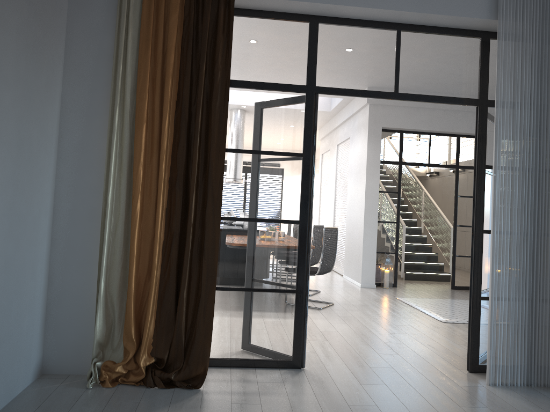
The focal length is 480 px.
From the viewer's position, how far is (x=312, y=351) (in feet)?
13.3

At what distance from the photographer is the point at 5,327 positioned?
263 cm

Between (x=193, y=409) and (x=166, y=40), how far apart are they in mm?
2396

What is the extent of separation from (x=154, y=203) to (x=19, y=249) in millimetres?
851

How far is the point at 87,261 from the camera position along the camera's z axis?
3247mm

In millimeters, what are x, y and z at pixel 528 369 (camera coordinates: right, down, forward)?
(1847, 1284, 3472)

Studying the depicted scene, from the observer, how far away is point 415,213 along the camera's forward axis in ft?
48.5

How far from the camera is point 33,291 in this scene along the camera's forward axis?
298 cm

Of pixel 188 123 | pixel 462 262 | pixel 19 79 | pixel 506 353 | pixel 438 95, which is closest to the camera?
pixel 19 79

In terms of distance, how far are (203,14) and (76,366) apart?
2558 millimetres

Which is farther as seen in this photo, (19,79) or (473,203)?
(473,203)

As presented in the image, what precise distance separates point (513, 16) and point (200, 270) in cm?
297

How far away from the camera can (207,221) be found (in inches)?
125

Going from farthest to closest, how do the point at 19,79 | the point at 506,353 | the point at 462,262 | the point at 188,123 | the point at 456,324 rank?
the point at 462,262, the point at 456,324, the point at 506,353, the point at 188,123, the point at 19,79

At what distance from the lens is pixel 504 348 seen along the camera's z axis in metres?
3.46

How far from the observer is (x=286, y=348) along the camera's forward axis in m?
3.57

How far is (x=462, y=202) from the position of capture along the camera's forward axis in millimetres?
8314

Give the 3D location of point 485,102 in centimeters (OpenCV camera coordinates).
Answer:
(167, -73, 378)

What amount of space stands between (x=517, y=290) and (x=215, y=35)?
284 centimetres

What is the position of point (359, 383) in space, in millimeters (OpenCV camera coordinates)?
(587, 1330, 3323)

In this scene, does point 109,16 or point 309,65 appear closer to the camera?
point 109,16

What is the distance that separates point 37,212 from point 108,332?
0.92 m

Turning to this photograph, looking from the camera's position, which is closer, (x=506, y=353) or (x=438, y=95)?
(x=506, y=353)
